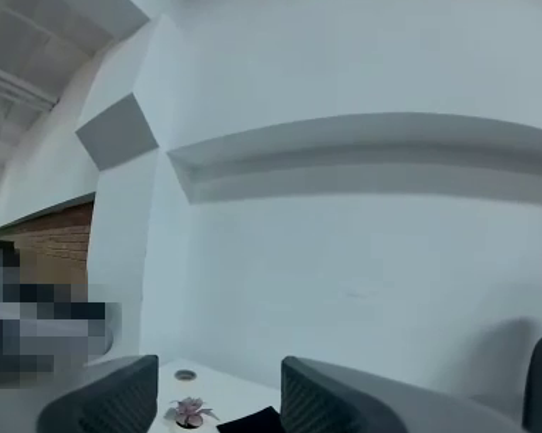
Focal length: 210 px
What's the depth to pixel (342, 171)? [centimeters]
66.7 cm
dist pixel (393, 253) to pixel (105, 217)? [centimeters]
99.3 cm
What's the depth of pixel (142, 327) in this frame? [centimeters]
52.0 cm
Depth-wise, pixel (53, 162) or pixel (393, 253): which comes first?
Pixel (393, 253)
What is the depth value of pixel (105, 217)? [centimeters]
68.6 cm
Camera distance of pixel (298, 112)? [centimeters]
57.1 cm
How much distance separates the camera from pixel (212, 310)? [centimeters]
65.7 cm
